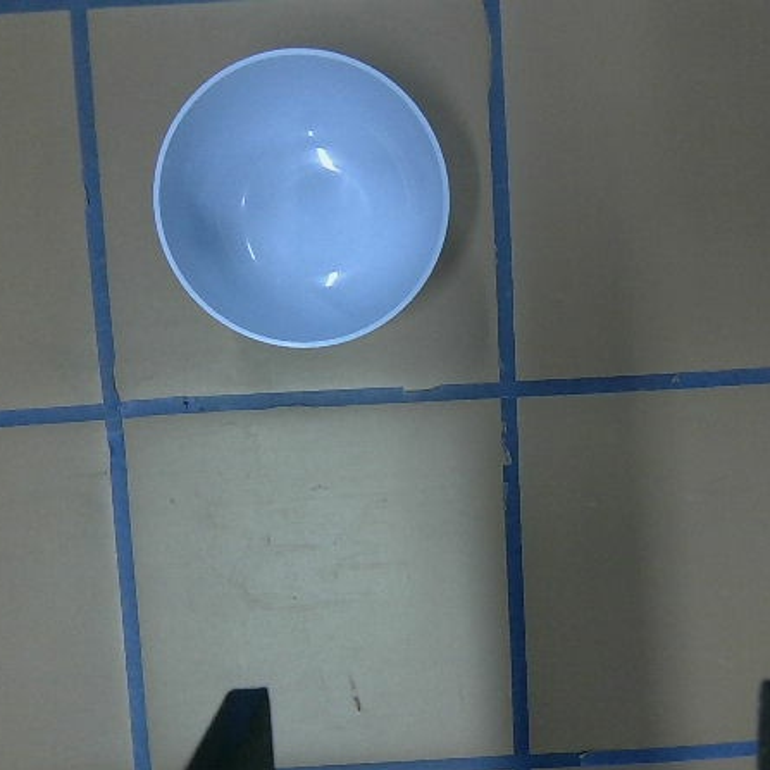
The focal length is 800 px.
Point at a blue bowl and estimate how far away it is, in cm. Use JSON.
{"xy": [302, 197], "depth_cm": 46.4}
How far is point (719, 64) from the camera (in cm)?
47.0
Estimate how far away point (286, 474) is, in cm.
49.2
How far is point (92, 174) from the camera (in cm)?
47.2
